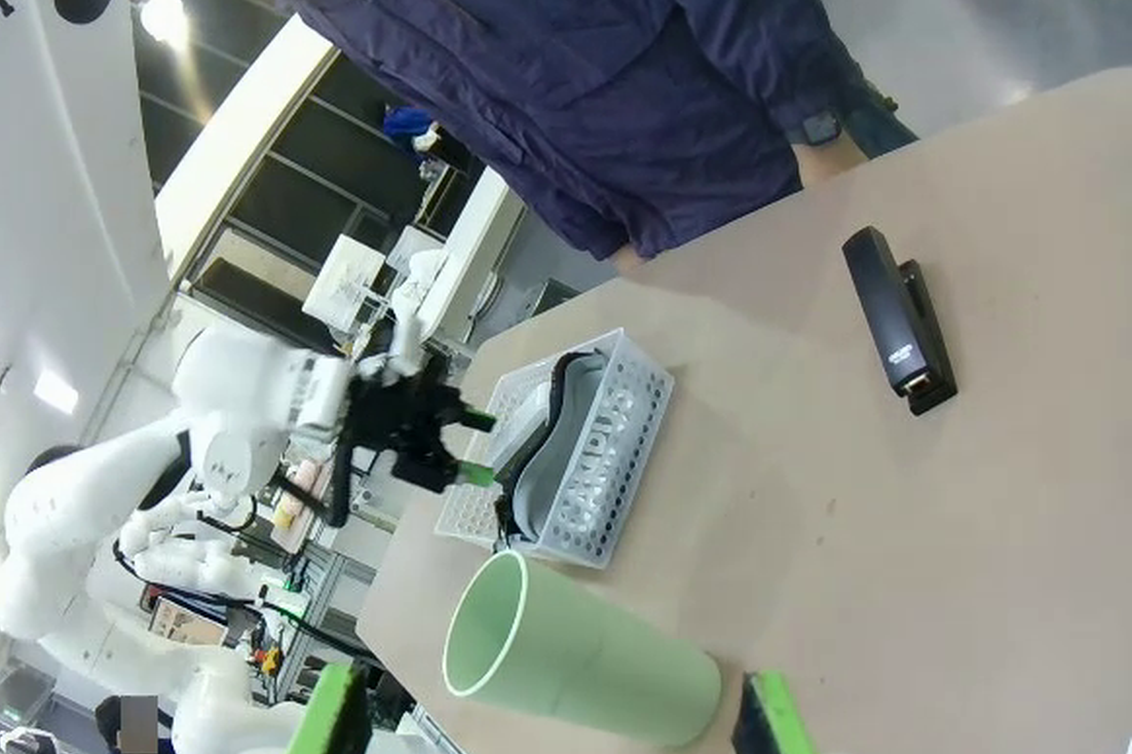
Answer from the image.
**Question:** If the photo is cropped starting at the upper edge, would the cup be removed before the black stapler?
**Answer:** No

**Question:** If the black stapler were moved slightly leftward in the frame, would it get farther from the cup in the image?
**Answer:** No

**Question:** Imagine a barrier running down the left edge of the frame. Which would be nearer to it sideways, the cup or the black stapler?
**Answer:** The cup

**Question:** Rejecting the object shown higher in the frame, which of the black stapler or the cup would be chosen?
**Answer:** The cup

